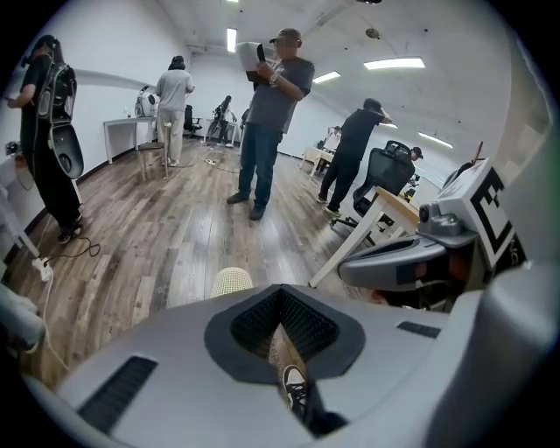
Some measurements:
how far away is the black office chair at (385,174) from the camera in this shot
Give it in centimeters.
104.7 centimeters.

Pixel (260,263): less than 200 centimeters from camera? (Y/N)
Y.

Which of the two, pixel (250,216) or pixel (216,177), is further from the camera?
Pixel (216,177).

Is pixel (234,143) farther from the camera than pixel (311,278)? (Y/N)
Y.

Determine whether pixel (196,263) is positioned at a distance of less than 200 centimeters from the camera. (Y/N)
Y.

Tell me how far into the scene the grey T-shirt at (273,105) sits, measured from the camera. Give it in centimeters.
75.7 centimeters.

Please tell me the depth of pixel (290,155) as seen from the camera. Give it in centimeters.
518.3 centimeters.

